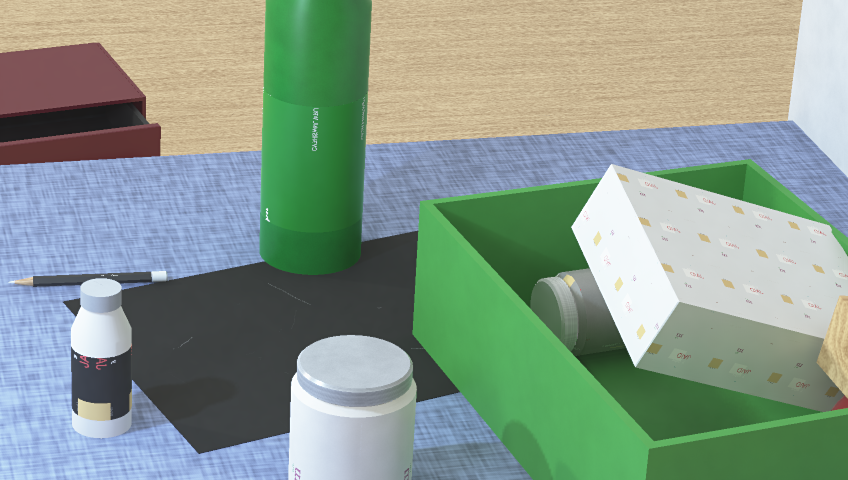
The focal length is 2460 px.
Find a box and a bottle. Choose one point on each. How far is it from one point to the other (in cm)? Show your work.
Box: at (715, 286), depth ≈ 177.8 cm
Bottle: at (101, 362), depth ≈ 180.8 cm
Gap in the image plane ≈ 45.1 cm
Depth gap = 180.8 - 177.8 = 3.0 cm
Distance = √(gap in the image plane² + depth gap²) = √(45.1² + 3.0²) = 45.2 cm
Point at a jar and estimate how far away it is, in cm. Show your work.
Location: (352, 411)
Opposite edges: (291, 406), (415, 410)
Apparent size = √((415 - 291)² + (410 - 406)²) = 124 px
True size ≈ 8.8 cm
Depth = focal length × true size / apparent size = 2460 × 8.8 / 124 = 174.6 cm
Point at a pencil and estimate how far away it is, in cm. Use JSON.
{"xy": [83, 277], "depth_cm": 205.1}
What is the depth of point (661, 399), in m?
1.925
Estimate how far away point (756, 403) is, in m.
1.927
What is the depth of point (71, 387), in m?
1.839
